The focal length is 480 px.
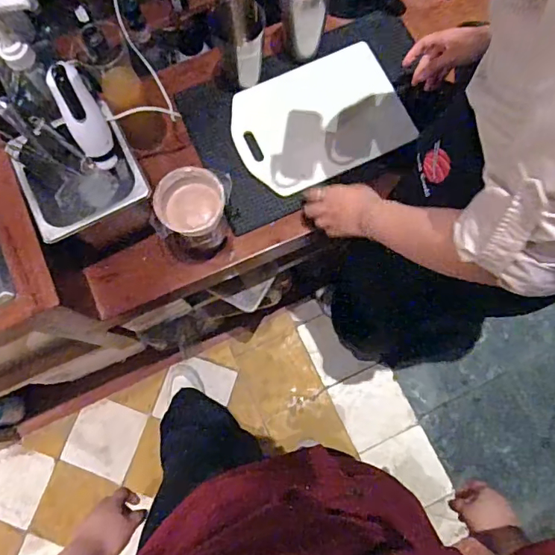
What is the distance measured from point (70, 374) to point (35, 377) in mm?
93

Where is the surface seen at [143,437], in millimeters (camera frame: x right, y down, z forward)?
(-391, 467, 1408)

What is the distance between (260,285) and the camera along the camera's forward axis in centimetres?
101.9

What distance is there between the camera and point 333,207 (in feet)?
2.355

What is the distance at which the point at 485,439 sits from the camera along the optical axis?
1.389m

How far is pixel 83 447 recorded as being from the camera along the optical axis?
141.6cm

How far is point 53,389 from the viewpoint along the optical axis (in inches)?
55.69

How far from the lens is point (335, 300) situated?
1.465 m

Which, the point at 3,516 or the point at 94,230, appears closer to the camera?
the point at 94,230

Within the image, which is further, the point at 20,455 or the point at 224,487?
the point at 20,455

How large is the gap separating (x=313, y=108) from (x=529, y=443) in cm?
115.2

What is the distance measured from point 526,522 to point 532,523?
0.054 feet

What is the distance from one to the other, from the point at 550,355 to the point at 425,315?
0.391 metres

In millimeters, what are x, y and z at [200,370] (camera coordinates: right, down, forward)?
(-228, 274, 1425)

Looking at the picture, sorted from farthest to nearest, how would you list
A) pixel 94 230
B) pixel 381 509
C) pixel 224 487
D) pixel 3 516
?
pixel 3 516 > pixel 94 230 > pixel 224 487 > pixel 381 509

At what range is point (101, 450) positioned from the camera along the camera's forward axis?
4.609ft

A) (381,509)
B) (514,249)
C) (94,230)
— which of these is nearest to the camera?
(514,249)

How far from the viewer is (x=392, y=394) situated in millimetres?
1442

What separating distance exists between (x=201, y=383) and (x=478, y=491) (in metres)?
0.899

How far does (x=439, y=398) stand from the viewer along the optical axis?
4.677ft

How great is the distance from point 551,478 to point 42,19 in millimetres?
1661

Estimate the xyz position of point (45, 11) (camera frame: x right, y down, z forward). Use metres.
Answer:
(-0.427, -0.491, 0.891)
